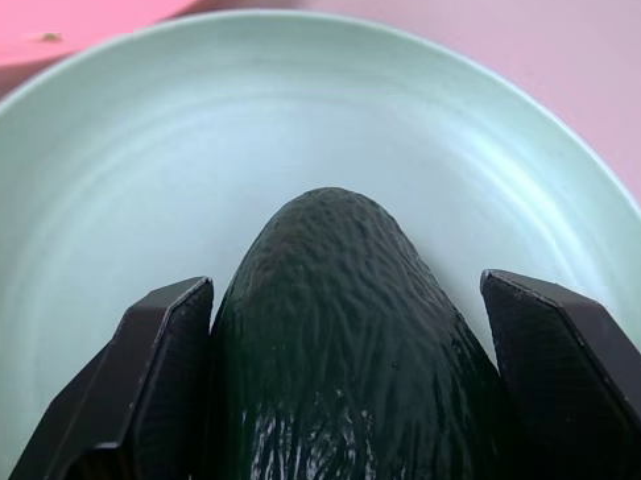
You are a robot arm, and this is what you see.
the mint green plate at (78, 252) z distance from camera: 12.9 cm
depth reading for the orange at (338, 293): orange not found
